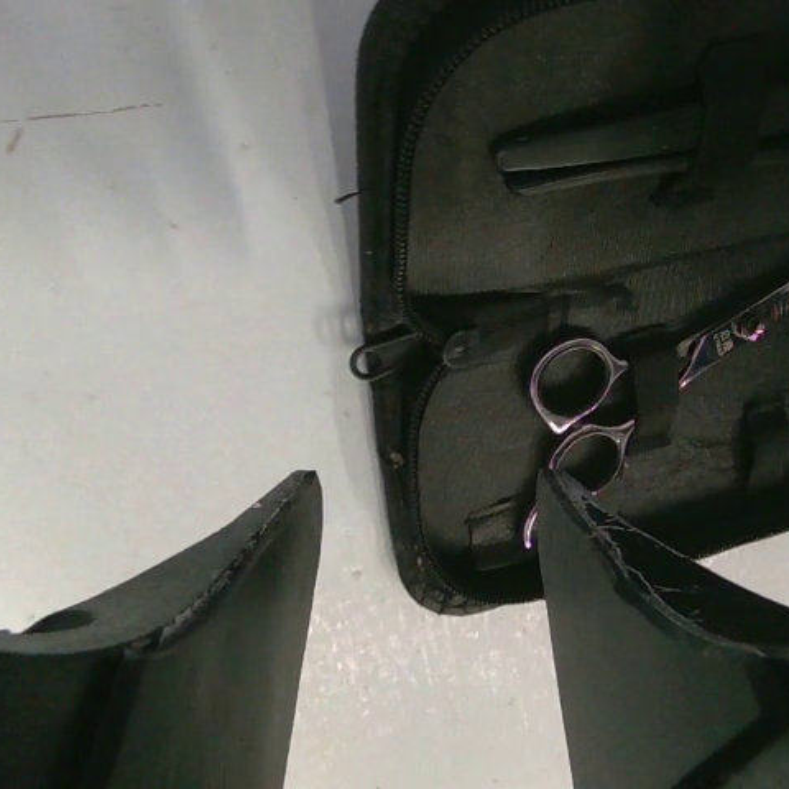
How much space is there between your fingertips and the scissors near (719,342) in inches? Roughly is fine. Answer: Approximately 5 inches
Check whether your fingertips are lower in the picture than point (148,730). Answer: No
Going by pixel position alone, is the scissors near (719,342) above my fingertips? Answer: Yes
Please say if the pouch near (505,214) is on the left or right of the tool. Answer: Right
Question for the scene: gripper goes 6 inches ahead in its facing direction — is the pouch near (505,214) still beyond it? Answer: No
